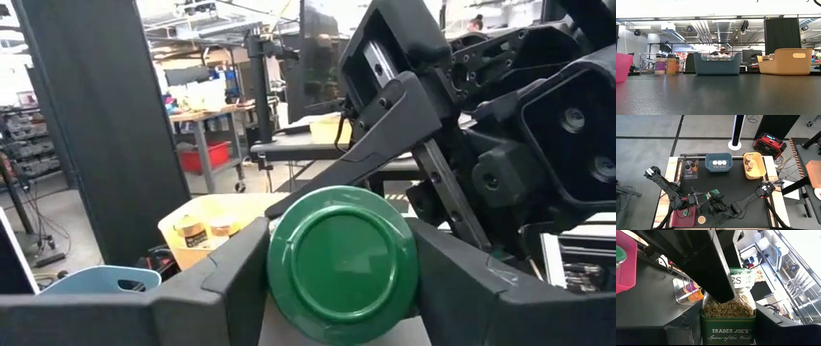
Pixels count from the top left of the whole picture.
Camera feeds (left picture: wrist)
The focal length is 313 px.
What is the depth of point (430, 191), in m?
0.16
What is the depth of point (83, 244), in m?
2.94
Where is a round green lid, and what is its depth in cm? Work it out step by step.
Position in the image: (341, 252)
Endpoints: (266, 265), (418, 265)
Apparent size = 418 - 266 = 152 px
Physical size ~ 4.4 cm
Depth = focal length * physical size / apparent size = 313 * 4.4 / 152 = 9.1 cm
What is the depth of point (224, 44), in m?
4.78
